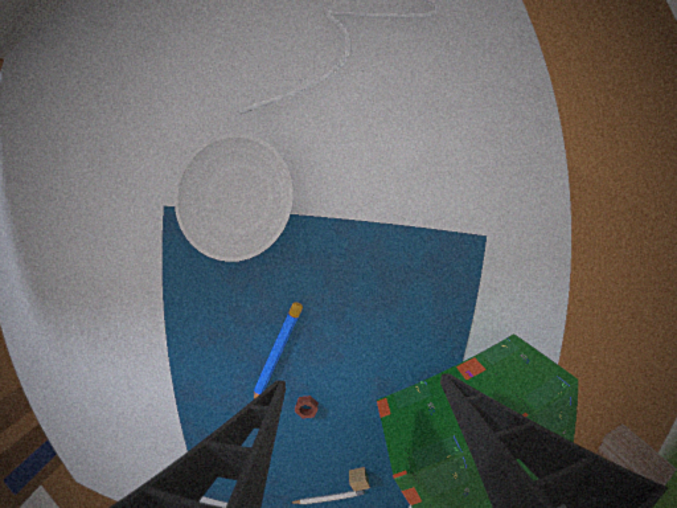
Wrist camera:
the pencil at column 278, row 347 z-depth - 23 cm
depth to the bowl at column 233, row 197 - 22 cm
the nut at column 306, row 410 camera depth - 24 cm
depth reading for the box at column 437, row 435 - 17 cm
